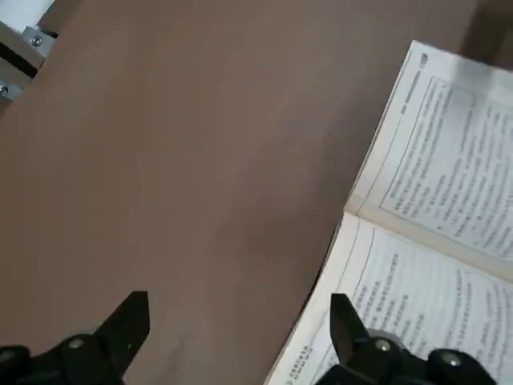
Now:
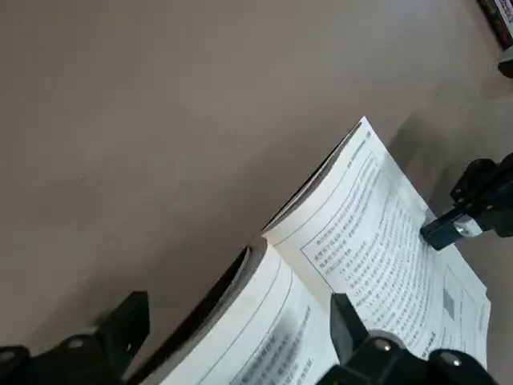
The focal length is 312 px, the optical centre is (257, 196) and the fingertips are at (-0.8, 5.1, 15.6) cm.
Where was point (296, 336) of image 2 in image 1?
[386, 280]
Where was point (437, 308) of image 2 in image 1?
out of view
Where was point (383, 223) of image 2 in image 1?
[467, 144]
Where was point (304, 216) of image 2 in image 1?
[369, 181]
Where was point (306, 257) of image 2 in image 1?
[387, 210]
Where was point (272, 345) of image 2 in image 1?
[365, 292]
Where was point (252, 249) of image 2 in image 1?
[337, 224]
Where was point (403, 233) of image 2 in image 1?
[505, 140]
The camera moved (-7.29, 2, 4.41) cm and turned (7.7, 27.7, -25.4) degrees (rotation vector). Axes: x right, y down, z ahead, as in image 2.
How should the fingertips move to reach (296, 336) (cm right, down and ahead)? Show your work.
Same point in image 1: (386, 280)
Lens distortion: small
Corrected for the turn = (386, 280) rotated by (-7.7, -27.7, 25.4) degrees = (178, 336)
Parallax in x = 178 - 296 = -118 px
Pixels from centre = 178 - 257 = -79 px
Depth = (focal length * move right - pixels from centre * move ahead) / parallax = (312 * (-7.29) - (-79) * 4.41) / (-118) = (-2274.48 - (-348.39)) / (-118) = -1926.09 / (-118) = 16.3 cm
Right of the camera = (x - centre x) * depth / focal length = (296 - 257) * 16.3 / 312 = 2.0 cm
Down from the camera = (y - centre y) * depth / focal length = (336 - 196) * 16.3 / 312 = 7.3 cm
From the fingertips = (right, down, depth) - fingertips = (2.0, 7.3, 16.3) - (-0.8, 5.1, 15.6) = (2.8, 2.2, 0.7) cm
Between the fingers? no
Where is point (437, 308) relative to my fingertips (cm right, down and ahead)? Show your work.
Same point in image 1: out of view, so can't triangulate
Estimated depth: about 26.8 cm
Right of the camera: about 15.6 cm
Down from the camera: about 9.7 cm
From the fingertips = (right, down, depth) - fingertips = (15.6, 9.7, 26.8) - (-0.8, 5.1, 15.6) = (16.4, 4.6, 11.2) cm
Between the fingers? no
